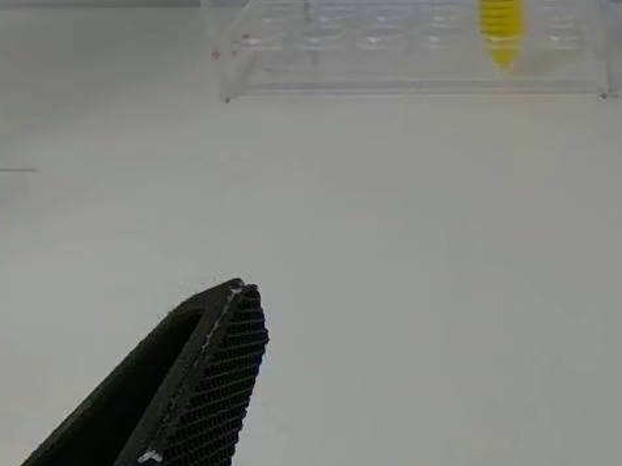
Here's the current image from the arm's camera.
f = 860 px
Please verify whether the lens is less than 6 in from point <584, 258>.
Nope
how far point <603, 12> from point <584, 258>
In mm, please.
~211 mm
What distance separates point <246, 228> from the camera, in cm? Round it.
~42 cm
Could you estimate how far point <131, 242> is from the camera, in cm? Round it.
~43 cm
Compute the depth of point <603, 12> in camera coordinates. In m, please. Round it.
~0.51 m
